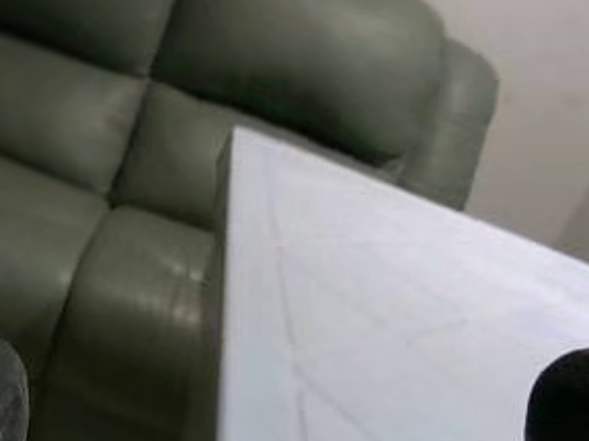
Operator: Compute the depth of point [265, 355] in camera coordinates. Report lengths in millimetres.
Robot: 367 millimetres.
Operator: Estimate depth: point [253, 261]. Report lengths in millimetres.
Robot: 492 millimetres.
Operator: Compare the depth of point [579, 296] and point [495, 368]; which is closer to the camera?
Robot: Point [495, 368].
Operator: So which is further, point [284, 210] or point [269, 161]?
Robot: Point [269, 161].
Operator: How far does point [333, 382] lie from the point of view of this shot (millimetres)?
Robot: 373 millimetres.
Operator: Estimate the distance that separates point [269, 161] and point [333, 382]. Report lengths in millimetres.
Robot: 391 millimetres.
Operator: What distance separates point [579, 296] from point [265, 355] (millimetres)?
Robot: 486 millimetres.
